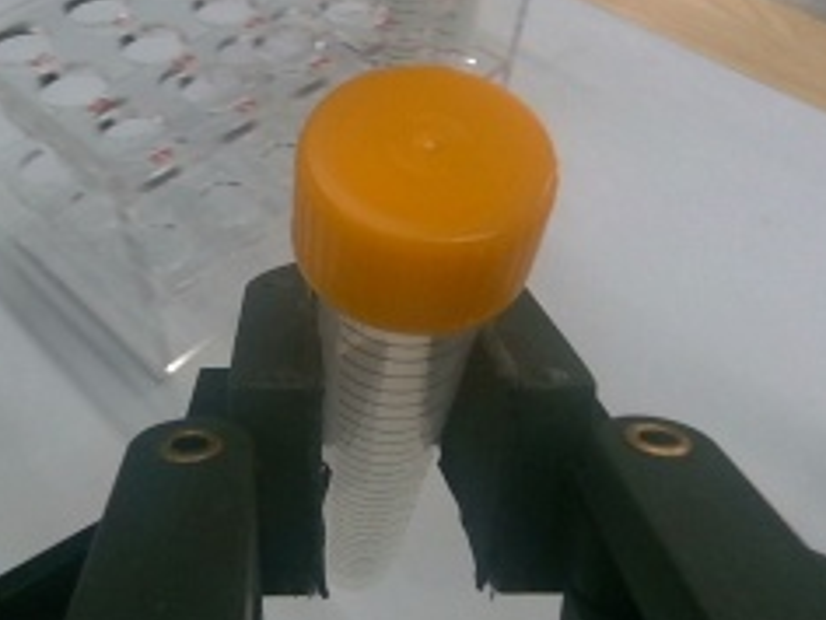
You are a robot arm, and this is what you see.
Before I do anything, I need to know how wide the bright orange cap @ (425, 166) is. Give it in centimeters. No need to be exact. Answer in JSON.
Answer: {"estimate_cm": 2}
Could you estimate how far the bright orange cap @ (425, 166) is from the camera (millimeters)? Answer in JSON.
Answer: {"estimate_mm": 52}
